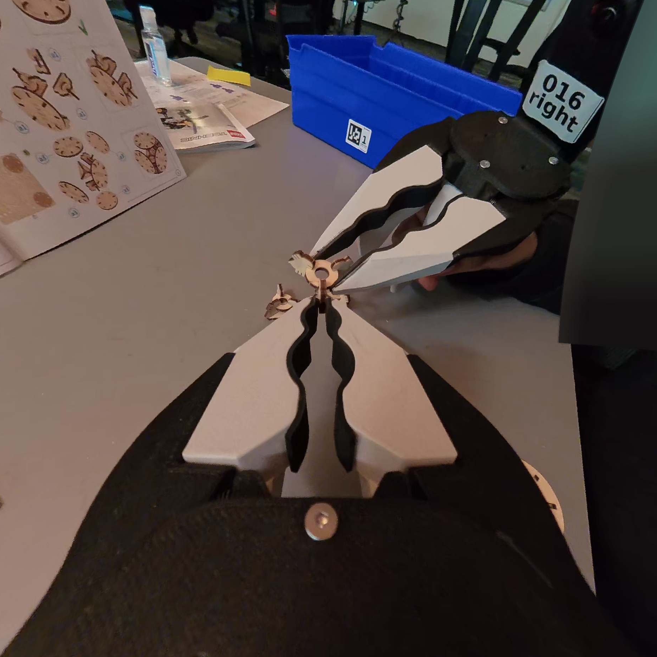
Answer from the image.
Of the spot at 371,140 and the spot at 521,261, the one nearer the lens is the spot at 521,261.
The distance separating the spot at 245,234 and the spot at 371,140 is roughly 24.4 cm.
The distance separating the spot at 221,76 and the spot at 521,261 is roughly 63.1 cm.
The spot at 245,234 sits 28.8 cm from the camera.
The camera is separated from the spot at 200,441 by 6.7 cm.
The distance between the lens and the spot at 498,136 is 17.1 cm.
